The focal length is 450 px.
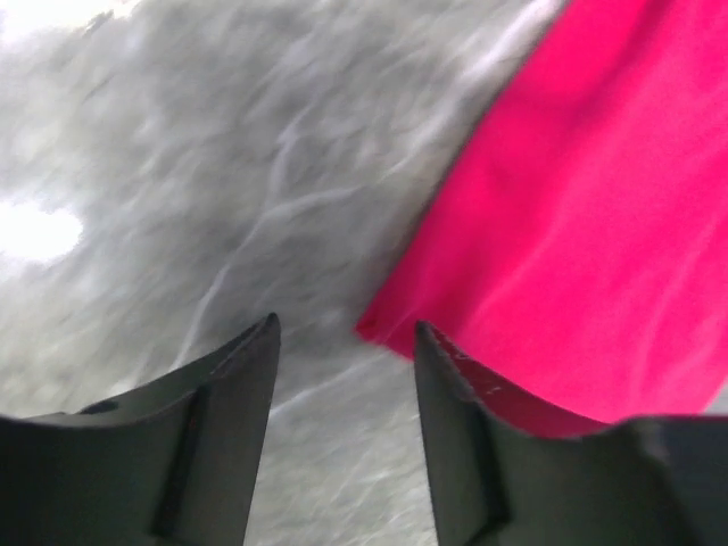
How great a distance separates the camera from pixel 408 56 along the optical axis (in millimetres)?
133

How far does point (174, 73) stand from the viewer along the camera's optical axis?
11.3cm

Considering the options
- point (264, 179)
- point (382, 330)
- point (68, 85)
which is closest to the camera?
point (68, 85)

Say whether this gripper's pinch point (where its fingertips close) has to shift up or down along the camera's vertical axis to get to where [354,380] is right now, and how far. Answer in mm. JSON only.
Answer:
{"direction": "down", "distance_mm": 24}

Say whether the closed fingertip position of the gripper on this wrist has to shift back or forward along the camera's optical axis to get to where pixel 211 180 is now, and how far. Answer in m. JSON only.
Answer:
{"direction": "back", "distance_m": 0.023}

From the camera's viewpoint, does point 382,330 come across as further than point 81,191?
Yes

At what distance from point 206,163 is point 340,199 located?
0.138ft

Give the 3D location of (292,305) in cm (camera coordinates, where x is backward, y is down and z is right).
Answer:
(-15.3, 1.0, -2.4)

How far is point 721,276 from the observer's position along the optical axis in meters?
0.207

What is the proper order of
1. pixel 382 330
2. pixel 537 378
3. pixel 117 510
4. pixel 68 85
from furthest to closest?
pixel 537 378 > pixel 382 330 > pixel 68 85 > pixel 117 510

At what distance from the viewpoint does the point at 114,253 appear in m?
0.125

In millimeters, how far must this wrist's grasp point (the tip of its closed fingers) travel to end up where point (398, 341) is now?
27

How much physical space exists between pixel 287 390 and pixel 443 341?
0.073m

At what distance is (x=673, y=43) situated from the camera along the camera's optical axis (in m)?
0.146

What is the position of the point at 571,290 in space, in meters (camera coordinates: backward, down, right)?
(-0.180, 0.006, 0.085)

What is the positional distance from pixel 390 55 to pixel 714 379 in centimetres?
23.0

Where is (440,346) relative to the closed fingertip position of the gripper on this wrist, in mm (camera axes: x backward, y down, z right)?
(35, 0, 26)

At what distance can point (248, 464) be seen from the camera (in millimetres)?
110

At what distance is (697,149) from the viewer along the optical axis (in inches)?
6.73

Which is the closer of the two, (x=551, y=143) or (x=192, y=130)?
(x=192, y=130)

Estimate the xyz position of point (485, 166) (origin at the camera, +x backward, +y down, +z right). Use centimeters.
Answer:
(-14.9, -3.7, 4.1)

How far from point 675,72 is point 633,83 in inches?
0.72

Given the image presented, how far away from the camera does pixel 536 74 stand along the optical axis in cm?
14.5

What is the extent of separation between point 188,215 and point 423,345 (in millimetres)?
76

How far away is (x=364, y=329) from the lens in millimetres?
166

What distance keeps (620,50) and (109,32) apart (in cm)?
15.2

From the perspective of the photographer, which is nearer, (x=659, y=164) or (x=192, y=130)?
(x=192, y=130)
